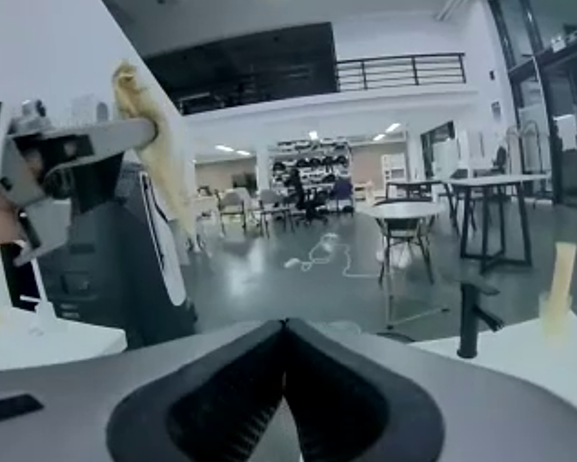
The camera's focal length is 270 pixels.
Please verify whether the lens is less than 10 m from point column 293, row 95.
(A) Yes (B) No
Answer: (A) Yes
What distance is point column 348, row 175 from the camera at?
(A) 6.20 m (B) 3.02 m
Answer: (A) 6.20 m
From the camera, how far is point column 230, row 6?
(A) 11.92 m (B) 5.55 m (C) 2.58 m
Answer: (B) 5.55 m
